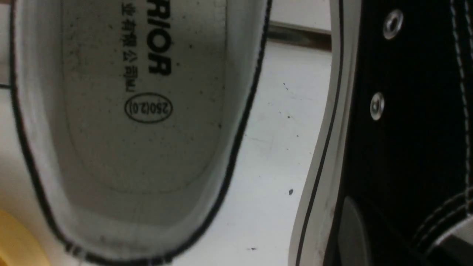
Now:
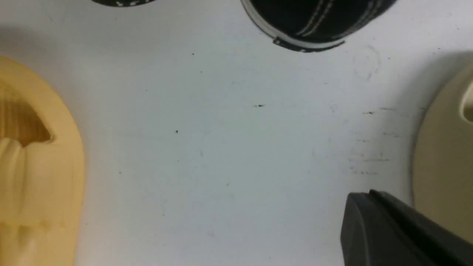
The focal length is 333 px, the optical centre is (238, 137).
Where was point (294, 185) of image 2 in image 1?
out of view
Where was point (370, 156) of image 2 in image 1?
out of view
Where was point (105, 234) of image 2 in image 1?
out of view
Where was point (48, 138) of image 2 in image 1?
out of view
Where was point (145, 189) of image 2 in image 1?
out of view
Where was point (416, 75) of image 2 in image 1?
hidden
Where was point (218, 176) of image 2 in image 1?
out of view
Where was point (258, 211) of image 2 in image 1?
out of view
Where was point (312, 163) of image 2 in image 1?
out of view
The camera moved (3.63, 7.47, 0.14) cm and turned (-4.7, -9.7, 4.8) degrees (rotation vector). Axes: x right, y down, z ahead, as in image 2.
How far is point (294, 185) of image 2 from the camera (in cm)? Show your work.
Same point in image 1: out of view, so can't triangulate
Estimated depth ≈ 24.2 cm
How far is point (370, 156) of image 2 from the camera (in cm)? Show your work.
Same point in image 1: out of view, so can't triangulate
Estimated depth ≈ 24.3 cm
